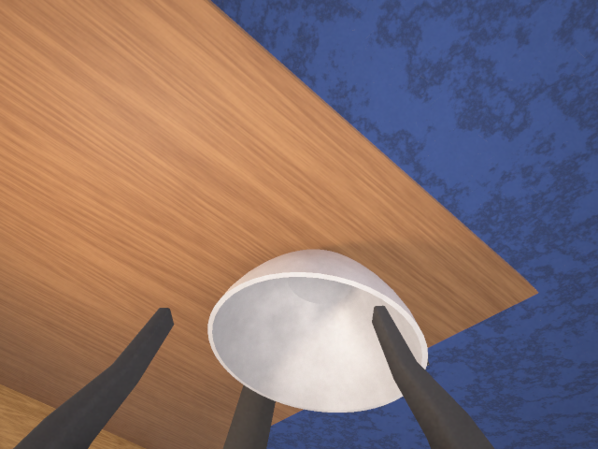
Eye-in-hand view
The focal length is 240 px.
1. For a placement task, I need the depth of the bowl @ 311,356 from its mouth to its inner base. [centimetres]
Approx. 11.6 cm.
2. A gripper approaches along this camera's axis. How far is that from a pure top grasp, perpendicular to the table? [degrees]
Approx. 30°.
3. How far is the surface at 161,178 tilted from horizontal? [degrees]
Approx. 0°.
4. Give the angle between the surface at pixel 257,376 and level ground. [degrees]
Approx. 79°.
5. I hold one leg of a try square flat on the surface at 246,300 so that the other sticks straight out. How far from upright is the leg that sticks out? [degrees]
Approx. 62°.
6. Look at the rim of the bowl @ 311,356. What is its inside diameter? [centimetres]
Approx. 21.4 cm.
